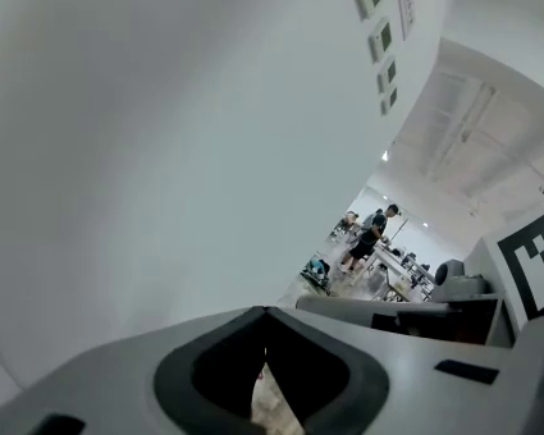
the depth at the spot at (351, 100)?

I'd say 41.6 cm.

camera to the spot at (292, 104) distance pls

About 30.6 cm from the camera.

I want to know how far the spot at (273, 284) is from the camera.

Estimated at 85.7 cm.

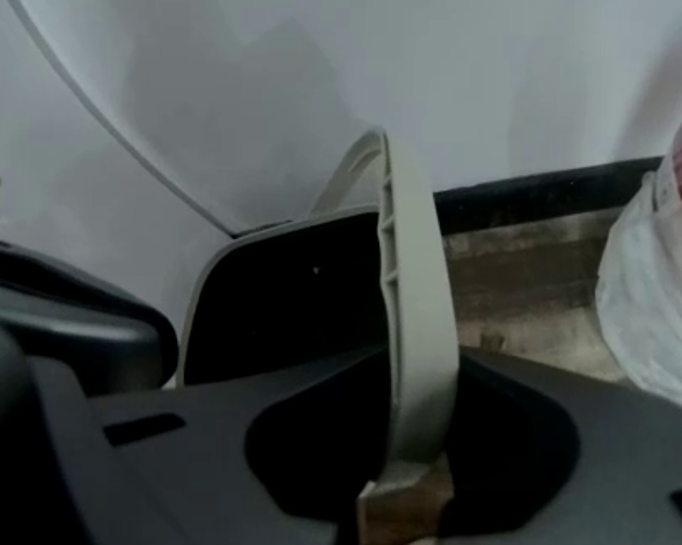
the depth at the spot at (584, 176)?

I'd say 20.2 cm.

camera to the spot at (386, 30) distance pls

About 13.5 cm from the camera.

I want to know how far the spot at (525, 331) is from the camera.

Estimated at 26.7 cm.

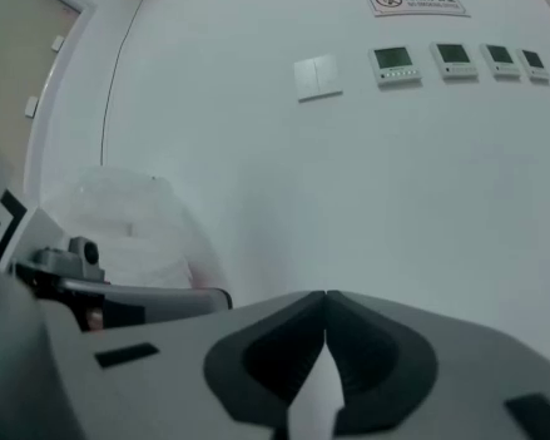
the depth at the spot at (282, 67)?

I'd say 32.7 cm.

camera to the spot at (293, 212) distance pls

About 33.8 cm from the camera.

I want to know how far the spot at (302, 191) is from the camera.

Estimated at 32.9 cm.

